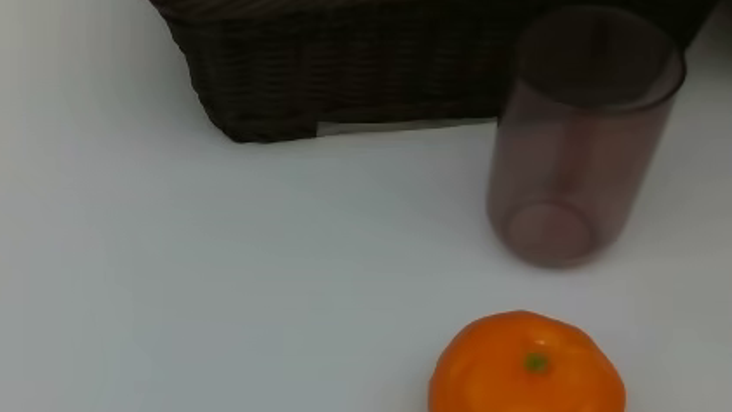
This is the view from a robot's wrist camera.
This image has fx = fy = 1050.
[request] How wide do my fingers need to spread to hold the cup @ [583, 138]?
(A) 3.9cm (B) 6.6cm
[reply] (B)
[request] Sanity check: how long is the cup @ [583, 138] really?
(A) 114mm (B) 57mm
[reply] (A)
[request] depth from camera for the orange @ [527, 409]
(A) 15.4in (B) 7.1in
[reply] (A)
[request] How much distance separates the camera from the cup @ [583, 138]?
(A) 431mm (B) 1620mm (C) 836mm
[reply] (A)
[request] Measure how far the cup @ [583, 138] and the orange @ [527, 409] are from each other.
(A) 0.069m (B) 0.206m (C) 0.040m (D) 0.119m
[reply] (D)
